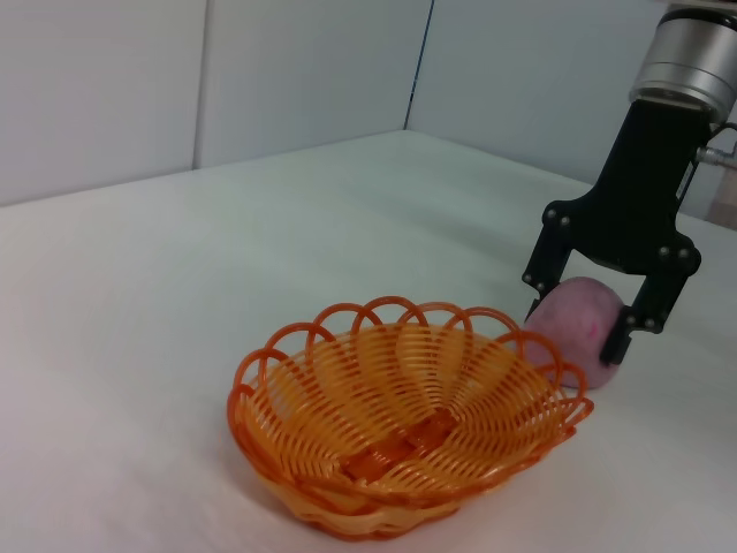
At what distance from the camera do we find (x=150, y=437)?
0.958ft

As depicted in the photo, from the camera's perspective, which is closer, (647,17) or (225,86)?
(225,86)

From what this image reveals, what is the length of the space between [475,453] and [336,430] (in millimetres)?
61

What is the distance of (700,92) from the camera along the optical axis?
346 mm

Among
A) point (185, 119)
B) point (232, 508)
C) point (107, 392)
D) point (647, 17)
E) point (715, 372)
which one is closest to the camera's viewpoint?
point (232, 508)

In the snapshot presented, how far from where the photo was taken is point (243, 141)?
63.5 cm

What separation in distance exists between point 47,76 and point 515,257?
358 mm

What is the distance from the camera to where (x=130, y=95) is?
1.682 ft

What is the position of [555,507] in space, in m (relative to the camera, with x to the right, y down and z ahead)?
(0.082, 0.096, 0.299)

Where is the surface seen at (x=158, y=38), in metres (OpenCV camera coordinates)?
(-0.147, -0.176, 0.514)

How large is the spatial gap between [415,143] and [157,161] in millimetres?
369

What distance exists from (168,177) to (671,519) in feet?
1.426

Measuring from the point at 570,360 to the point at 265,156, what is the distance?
39.1cm

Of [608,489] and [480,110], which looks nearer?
[608,489]

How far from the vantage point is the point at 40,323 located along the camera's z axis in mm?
352

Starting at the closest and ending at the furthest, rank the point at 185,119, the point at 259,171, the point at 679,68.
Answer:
the point at 679,68, the point at 185,119, the point at 259,171

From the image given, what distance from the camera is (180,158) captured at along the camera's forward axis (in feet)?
1.896

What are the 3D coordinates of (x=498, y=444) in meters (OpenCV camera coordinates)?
(0.061, 0.073, 0.313)

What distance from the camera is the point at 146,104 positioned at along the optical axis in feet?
1.733

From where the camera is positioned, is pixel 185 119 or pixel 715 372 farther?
pixel 185 119

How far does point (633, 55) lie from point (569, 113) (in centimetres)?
8.7

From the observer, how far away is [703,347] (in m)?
0.470

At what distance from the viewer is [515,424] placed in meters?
0.324
